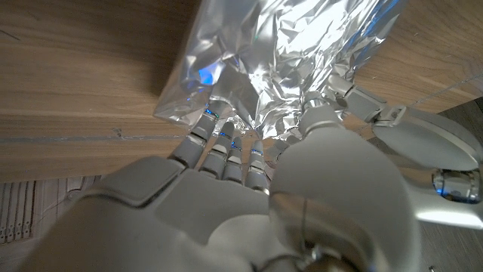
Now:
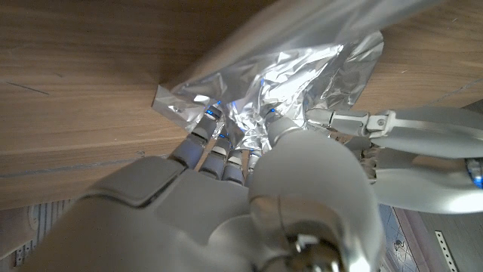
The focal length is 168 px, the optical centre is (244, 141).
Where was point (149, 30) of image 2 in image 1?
out of view
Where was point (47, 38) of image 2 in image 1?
out of view
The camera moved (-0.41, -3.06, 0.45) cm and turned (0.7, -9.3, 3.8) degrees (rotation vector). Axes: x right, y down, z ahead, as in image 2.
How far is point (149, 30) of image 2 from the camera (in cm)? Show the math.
Same point in image 1: out of view, so can't triangulate
Depth by eye ≈ 10.4 cm
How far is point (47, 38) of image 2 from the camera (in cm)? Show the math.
Same point in image 1: out of view, so can't triangulate
Depth by eye ≈ 9.6 cm
